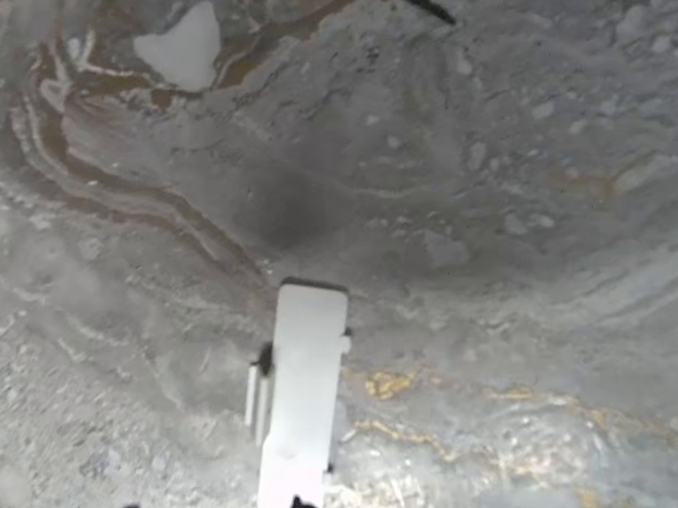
**Question:** What's the depth to the spot at pixel (352, 213)?
**Answer:** ~134 millimeters

**Question:** Could you check if the spot at pixel (514, 454) is closer to the camera than 100 millimeters? True or false?
**Answer:** false

**Question:** I'd like the distance from the camera to the spot at pixel (563, 407).
**Answer:** ~142 millimeters

**Question:** distance camera the spot at pixel (20, 307)
**Answer:** ~137 millimeters

**Question:** Report the depth value at the spot at pixel (195, 355).
**Answer:** ~139 millimeters

**Question:** How far off is the spot at pixel (514, 454) from the spot at pixel (20, 307)?
**Answer:** ~131 millimeters

**Question:** Under 200 millimeters from the camera, the spot at pixel (591, 293)? True or false?
**Answer:** true

